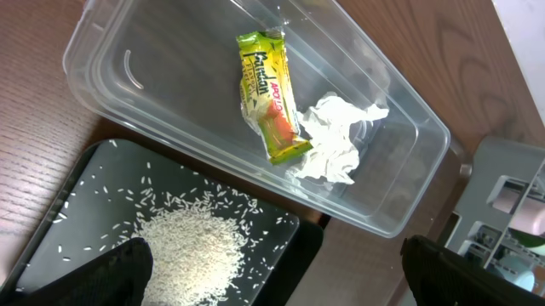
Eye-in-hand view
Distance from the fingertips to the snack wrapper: 190 millimetres.
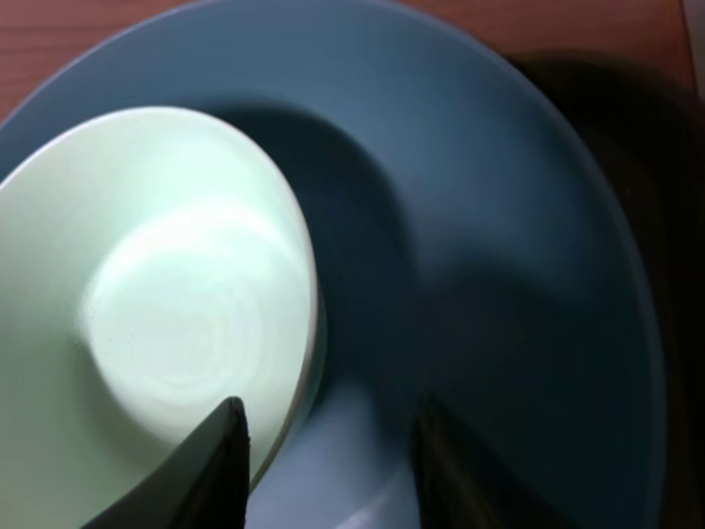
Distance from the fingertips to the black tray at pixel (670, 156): 129 millimetres.
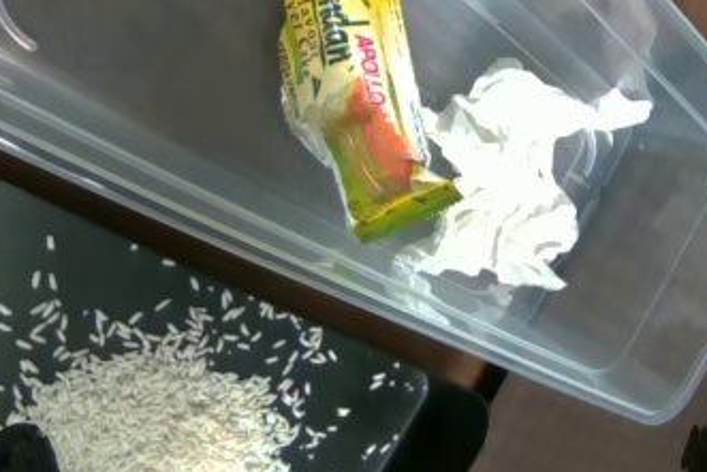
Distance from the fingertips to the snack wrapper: 193 millimetres.
